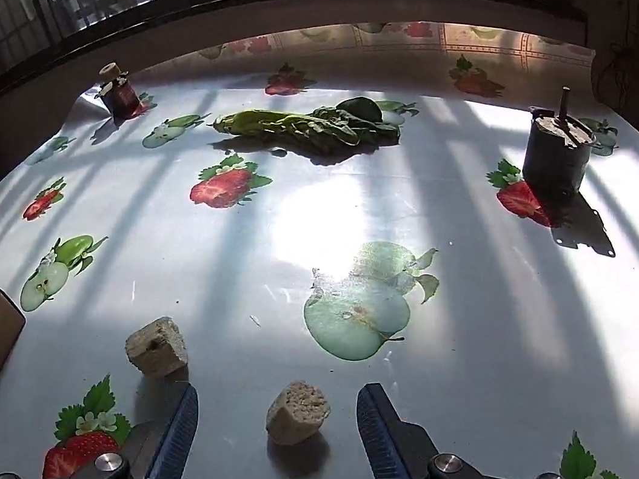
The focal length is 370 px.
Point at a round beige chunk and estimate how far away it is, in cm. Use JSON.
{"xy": [299, 411], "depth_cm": 14.9}
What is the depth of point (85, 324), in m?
0.244
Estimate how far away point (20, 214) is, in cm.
40.3
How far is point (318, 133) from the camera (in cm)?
31.6
